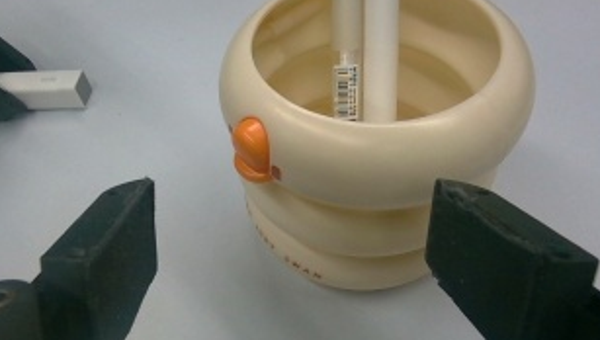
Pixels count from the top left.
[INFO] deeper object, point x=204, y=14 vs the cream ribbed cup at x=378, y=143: Point x=204, y=14
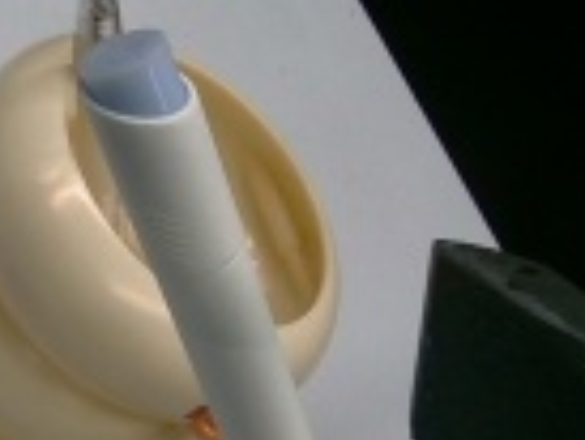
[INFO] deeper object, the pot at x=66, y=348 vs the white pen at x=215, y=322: The pot
